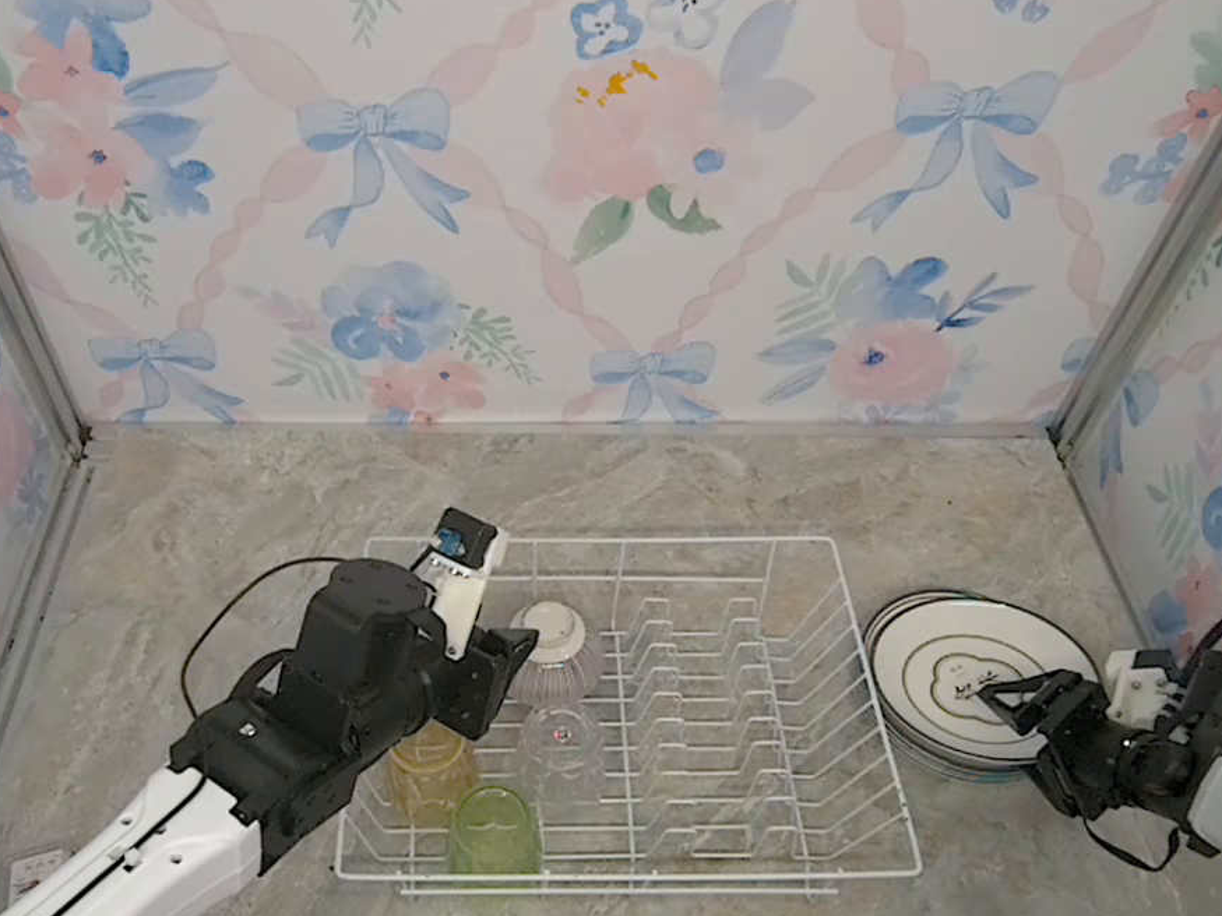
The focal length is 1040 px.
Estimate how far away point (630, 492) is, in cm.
117.7
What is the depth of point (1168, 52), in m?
0.920
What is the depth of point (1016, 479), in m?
1.187
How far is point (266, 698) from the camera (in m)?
0.606
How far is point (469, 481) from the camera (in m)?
1.187
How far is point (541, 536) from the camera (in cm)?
113.2
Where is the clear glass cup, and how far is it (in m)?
(560, 746), 0.854 m
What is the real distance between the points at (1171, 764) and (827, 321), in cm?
61.1
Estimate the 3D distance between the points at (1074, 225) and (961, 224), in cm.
11.5
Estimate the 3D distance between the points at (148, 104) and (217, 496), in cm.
41.1
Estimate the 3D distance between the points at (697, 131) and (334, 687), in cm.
67.8
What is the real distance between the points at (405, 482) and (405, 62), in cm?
44.1
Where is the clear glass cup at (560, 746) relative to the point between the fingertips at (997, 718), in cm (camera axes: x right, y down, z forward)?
-39.2, 1.0, -7.2
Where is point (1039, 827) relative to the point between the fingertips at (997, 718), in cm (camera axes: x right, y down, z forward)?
3.8, 9.7, 0.1
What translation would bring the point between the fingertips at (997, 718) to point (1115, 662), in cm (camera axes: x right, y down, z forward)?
7.9, -5.5, -4.4
